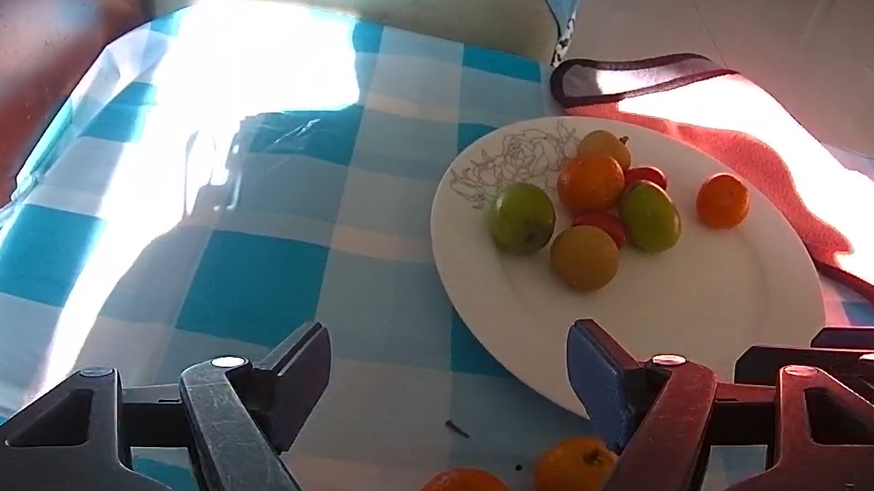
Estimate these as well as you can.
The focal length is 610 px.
In the photo, is the green fruit at pixel (520, 218) right or left of the white plate at pixel (719, 295)? -> left
In this gripper camera view, is the green fruit at pixel (520, 218) too wide to fit between fingers that open to 12 millimeters? Write 1 for yes and 0 for no. -> 1
Measured from the white plate at pixel (719, 295), is the green fruit at pixel (520, 218) up or down in the camera frame? -> up
